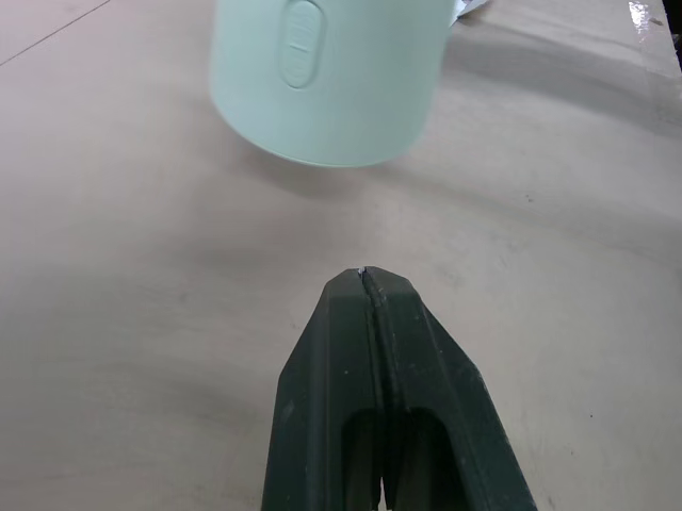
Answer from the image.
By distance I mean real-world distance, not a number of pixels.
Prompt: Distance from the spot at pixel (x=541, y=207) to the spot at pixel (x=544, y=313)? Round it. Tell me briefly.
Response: 6 cm or so.

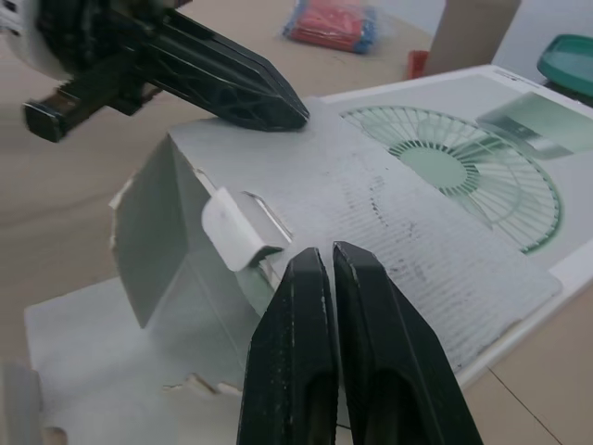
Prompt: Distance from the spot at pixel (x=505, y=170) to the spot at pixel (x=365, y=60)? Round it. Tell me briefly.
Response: 35 cm or so.

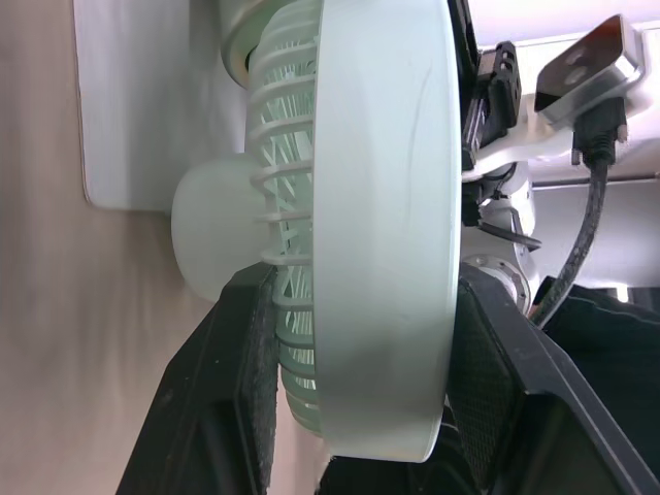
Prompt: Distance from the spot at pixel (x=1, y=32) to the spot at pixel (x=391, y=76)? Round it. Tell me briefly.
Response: 9 cm or so.

